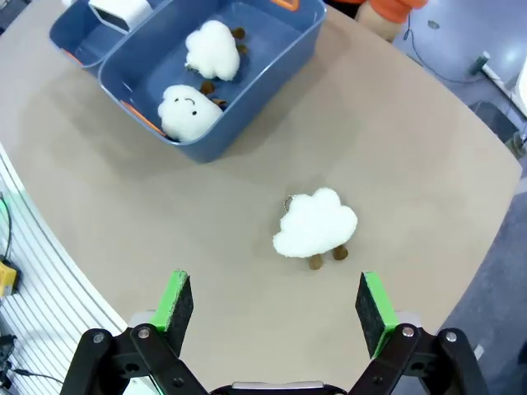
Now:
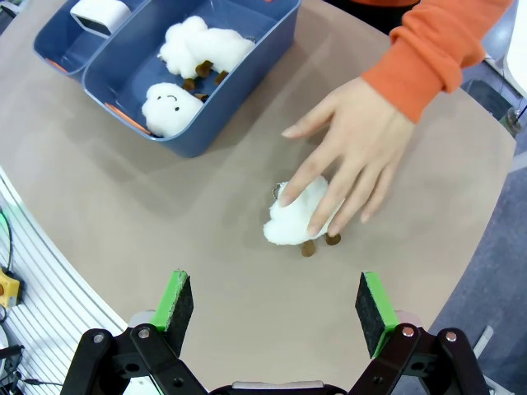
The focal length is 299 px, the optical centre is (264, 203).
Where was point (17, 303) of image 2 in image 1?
[12, 292]
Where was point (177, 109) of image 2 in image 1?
[194, 113]
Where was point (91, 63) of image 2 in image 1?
[109, 58]
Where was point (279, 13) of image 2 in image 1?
[302, 24]
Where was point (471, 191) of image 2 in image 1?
[476, 214]
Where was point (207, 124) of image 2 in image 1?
[224, 131]
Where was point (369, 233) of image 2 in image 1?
[376, 250]
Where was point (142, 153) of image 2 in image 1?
[154, 154]
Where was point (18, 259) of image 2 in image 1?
[16, 248]
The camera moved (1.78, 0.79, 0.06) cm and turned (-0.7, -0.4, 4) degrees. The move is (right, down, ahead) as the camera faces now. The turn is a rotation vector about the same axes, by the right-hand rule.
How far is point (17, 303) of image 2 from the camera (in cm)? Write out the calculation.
Same point in image 1: (12, 292)
Lens distortion: too large to triangulate
Estimated depth ≈ 53.7 cm
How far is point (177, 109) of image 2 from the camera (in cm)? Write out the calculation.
Same point in image 1: (194, 113)
Lens distortion: too large to triangulate
Estimated depth ≈ 34.9 cm
